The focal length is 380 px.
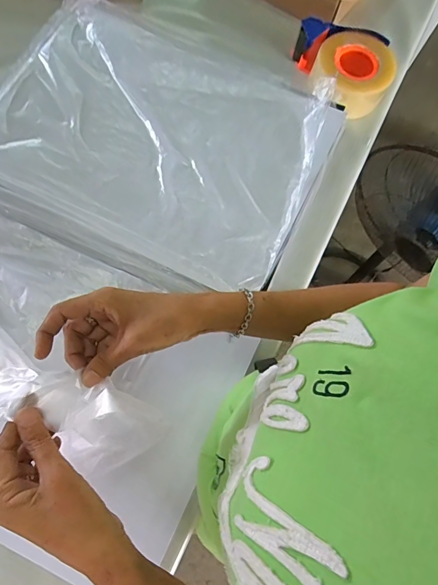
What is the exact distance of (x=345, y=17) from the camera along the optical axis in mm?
781

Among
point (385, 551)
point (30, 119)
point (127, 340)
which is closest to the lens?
point (385, 551)

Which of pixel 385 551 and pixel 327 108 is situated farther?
pixel 327 108

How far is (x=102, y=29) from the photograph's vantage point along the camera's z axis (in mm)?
694

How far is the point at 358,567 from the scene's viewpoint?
0.171 m

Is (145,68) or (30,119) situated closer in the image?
(30,119)

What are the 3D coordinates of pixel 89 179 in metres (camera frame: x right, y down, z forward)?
(-0.202, -0.171, 0.595)

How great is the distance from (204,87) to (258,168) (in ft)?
0.572

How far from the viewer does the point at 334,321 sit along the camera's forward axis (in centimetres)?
28.0

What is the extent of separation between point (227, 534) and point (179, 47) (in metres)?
0.750

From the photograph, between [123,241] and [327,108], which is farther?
[327,108]

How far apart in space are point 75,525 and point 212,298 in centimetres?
20.2

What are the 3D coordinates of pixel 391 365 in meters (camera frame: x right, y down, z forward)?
(0.096, 0.043, 0.221)

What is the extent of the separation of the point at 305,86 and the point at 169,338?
571 millimetres

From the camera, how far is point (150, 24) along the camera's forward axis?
740mm

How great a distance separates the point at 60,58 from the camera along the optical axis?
0.669m

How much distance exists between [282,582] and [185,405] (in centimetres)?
30.4

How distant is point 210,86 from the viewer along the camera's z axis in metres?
0.684

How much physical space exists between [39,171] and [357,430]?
1.868 feet

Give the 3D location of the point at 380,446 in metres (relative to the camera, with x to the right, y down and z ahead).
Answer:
(0.082, 0.079, 0.194)

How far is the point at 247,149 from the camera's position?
65.1cm

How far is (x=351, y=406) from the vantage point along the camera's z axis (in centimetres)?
22.2

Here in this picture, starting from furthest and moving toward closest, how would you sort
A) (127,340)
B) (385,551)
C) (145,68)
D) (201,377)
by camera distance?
(145,68) → (201,377) → (127,340) → (385,551)
